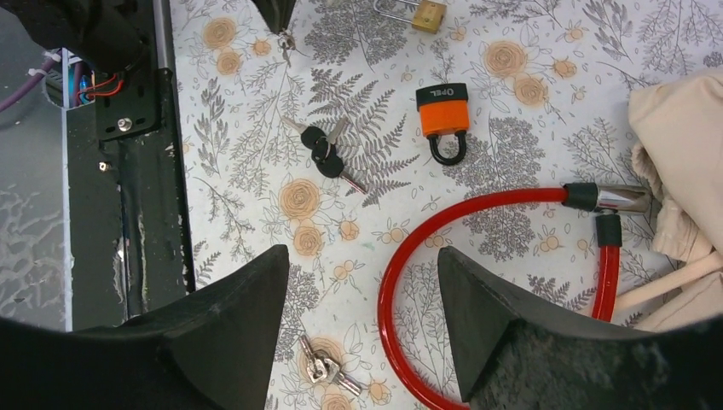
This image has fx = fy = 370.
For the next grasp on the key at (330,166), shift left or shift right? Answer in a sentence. The answer is left.
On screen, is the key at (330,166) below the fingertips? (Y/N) N.
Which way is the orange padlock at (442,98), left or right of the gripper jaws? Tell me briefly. Hmm, right.
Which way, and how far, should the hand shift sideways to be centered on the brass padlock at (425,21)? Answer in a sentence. It's 6 cm to the right.
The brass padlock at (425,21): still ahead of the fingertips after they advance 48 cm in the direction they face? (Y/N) N
